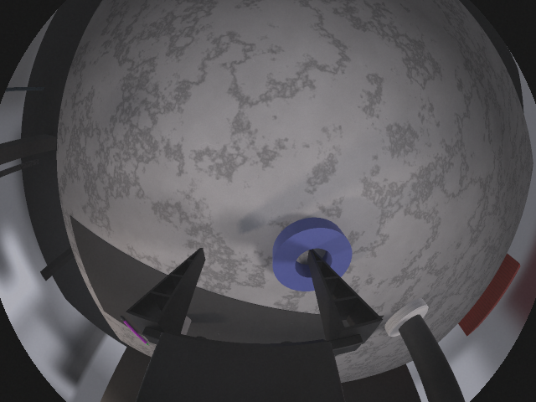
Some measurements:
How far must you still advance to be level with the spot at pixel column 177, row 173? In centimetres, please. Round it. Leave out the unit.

2

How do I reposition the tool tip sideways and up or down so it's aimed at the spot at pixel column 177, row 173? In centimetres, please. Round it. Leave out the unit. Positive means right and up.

(-6, 6)

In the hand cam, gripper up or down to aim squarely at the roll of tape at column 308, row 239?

up

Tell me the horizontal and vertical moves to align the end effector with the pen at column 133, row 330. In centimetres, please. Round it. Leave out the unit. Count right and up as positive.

(-29, -27)

